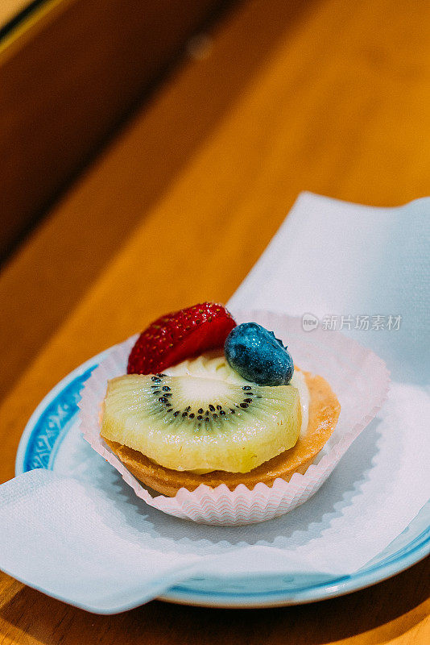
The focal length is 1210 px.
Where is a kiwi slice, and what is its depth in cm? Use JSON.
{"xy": [201, 421], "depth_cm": 25.9}
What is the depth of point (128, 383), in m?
0.275
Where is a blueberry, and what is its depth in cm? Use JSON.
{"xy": [258, 355], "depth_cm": 26.9}
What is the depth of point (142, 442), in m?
0.258
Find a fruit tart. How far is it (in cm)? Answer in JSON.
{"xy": [215, 405], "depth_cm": 26.4}
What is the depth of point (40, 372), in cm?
33.0
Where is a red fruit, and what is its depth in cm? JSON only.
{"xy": [179, 337], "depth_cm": 28.2}
